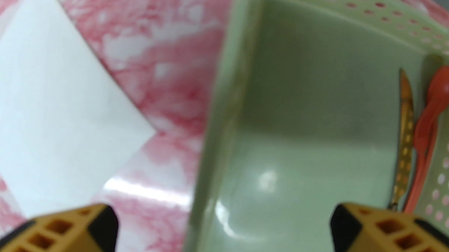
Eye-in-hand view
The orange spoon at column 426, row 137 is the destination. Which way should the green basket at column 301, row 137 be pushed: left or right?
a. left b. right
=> b
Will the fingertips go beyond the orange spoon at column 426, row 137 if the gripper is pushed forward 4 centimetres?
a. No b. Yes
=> a
